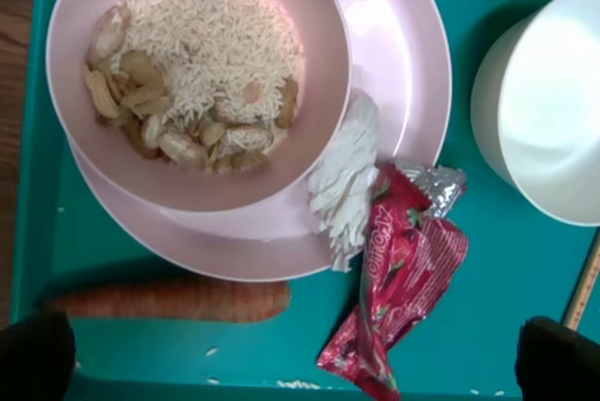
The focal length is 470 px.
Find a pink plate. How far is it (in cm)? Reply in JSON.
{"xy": [259, 242], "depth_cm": 25.0}
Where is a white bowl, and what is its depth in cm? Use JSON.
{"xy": [590, 95], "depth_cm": 27.1}
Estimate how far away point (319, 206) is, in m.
0.23
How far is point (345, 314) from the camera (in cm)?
27.3
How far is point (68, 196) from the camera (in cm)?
23.5
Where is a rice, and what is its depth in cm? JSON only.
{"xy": [211, 26], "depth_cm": 21.4}
